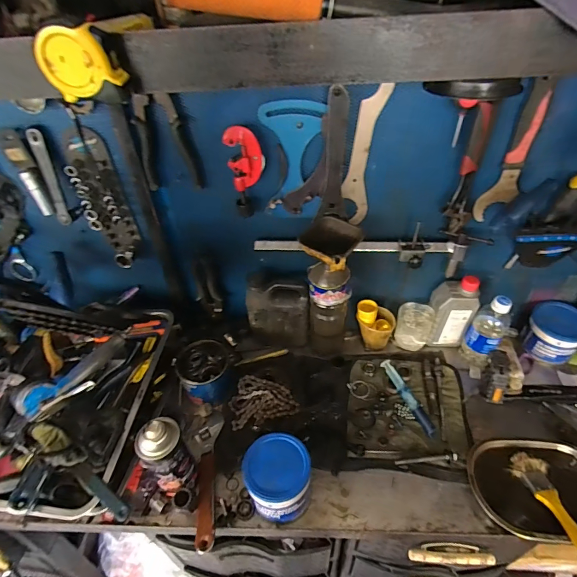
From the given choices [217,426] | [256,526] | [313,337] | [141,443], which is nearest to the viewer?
[141,443]

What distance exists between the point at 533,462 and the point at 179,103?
808mm

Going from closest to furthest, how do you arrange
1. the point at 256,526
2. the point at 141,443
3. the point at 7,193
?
1. the point at 7,193
2. the point at 141,443
3. the point at 256,526

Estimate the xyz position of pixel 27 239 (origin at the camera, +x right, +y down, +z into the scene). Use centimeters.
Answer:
(-51.4, -9.6, 72.8)

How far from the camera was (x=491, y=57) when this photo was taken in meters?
0.319

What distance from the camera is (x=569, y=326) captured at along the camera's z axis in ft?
2.465

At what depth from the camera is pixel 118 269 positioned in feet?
2.608

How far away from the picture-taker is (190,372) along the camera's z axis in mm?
701

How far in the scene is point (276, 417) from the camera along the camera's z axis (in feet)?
2.333

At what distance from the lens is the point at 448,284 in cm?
74.8

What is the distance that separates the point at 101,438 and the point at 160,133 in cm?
49.8

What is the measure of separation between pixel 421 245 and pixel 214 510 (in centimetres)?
57.2

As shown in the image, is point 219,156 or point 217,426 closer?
point 219,156

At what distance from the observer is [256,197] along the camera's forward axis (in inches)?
25.24

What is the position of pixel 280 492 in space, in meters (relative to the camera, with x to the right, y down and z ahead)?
(-0.012, 0.298, 0.541)

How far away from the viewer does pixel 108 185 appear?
0.649 metres

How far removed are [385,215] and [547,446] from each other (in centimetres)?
48.3

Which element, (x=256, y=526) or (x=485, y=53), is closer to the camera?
(x=485, y=53)

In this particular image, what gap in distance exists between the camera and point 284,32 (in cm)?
31.3

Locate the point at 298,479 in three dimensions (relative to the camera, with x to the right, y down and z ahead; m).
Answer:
(0.015, 0.282, 0.547)

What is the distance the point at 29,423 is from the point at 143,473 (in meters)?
0.206

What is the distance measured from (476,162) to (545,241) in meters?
0.198
